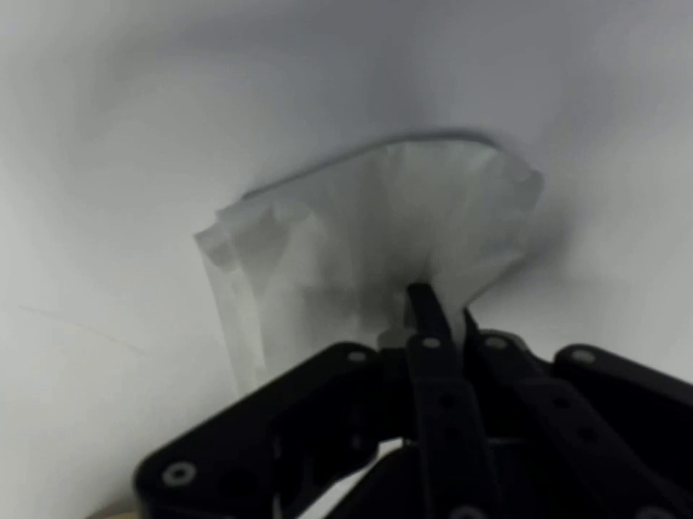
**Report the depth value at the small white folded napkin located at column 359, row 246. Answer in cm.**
16.8 cm

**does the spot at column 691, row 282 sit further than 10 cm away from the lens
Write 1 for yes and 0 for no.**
1

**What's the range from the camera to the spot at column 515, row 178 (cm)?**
16.5 cm

